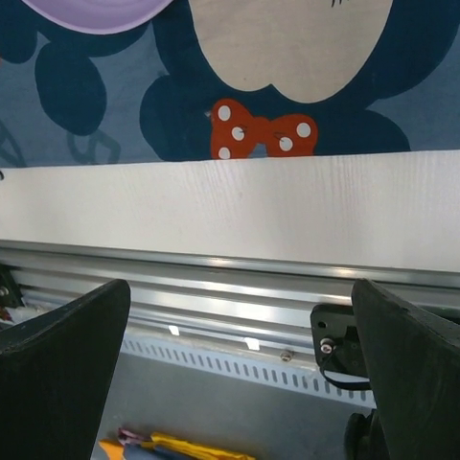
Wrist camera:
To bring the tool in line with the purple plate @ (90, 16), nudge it left.
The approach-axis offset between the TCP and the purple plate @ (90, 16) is 17.8 cm.
